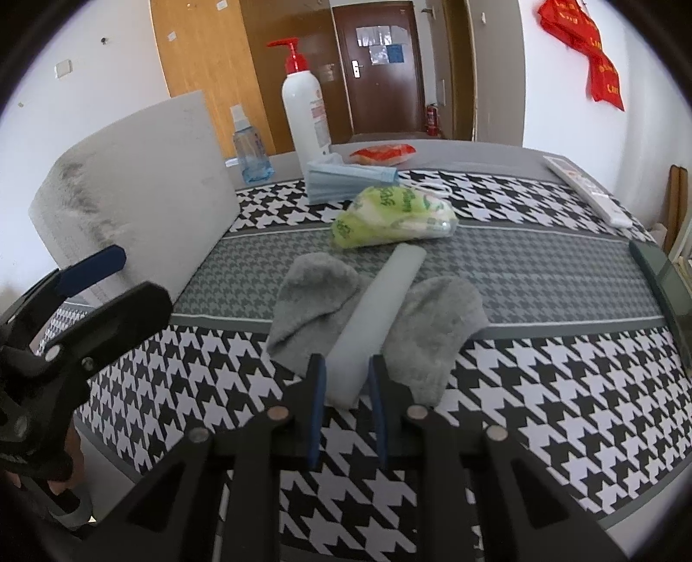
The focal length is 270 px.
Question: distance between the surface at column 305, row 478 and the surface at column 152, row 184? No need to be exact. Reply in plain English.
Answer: About 225 mm.

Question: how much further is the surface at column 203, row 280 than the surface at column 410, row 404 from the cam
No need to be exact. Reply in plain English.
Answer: It's 126 mm deeper.

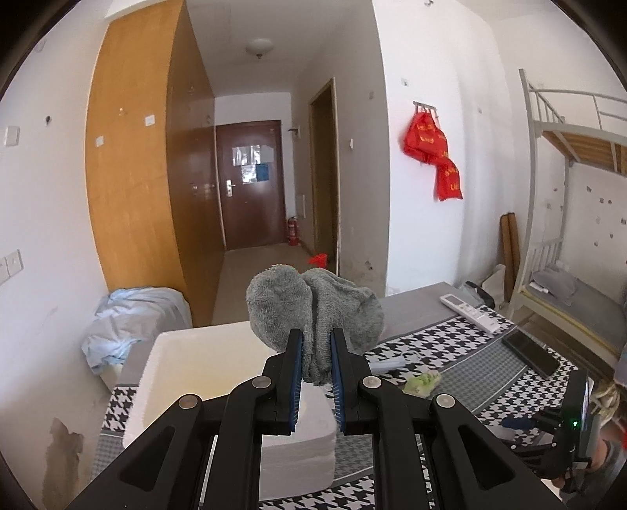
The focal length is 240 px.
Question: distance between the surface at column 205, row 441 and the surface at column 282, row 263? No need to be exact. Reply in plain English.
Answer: About 3071 mm.

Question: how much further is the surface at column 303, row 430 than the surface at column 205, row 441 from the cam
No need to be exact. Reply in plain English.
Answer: It's 88 mm deeper.

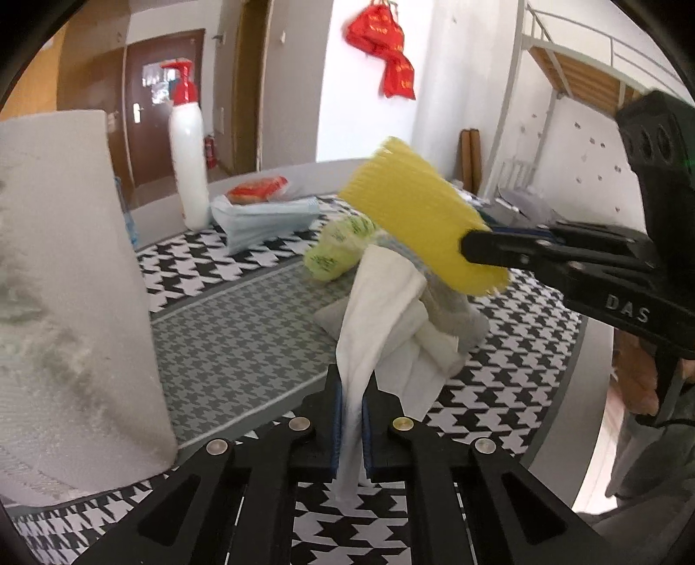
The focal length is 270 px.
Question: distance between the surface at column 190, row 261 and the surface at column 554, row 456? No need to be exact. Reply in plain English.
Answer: About 334 mm.

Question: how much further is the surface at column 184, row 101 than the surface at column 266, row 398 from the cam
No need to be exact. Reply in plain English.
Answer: It's 37 mm deeper.

